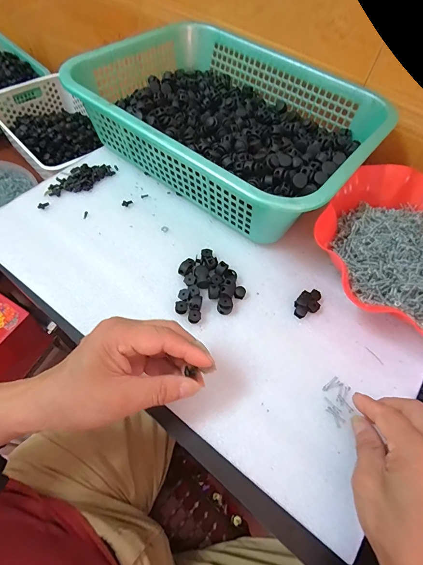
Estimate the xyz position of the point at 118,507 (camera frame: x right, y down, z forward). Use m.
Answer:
(-0.114, 0.274, 0.390)

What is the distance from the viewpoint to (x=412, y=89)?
1.482ft

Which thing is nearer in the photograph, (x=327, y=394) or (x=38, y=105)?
(x=327, y=394)

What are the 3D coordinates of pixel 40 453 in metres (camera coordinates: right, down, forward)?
(-0.217, 0.218, 0.407)

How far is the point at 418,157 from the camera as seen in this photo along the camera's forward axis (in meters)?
0.496

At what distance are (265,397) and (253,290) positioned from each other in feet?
0.400

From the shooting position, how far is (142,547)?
1.111ft

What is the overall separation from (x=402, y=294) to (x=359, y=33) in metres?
0.370

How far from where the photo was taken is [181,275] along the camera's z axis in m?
0.371

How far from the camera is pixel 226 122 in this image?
47.0 cm

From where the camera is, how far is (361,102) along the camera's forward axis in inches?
18.24

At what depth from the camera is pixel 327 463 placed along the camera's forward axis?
11.24 inches

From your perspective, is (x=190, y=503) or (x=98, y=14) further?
(x=98, y=14)

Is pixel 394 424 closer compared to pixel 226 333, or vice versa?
pixel 394 424

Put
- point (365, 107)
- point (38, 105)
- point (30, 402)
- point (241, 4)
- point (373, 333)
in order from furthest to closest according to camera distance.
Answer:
point (38, 105)
point (241, 4)
point (365, 107)
point (373, 333)
point (30, 402)

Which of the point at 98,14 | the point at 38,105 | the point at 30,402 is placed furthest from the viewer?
the point at 98,14

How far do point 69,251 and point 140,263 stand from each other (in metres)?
0.089

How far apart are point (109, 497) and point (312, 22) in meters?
0.696

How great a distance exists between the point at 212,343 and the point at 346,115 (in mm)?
403

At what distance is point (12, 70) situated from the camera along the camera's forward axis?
33.74 inches

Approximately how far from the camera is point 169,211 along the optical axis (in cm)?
43.9

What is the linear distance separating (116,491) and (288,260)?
364 mm

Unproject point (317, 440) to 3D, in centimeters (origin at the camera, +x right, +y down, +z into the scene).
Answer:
(9.7, 14.6, 29.5)
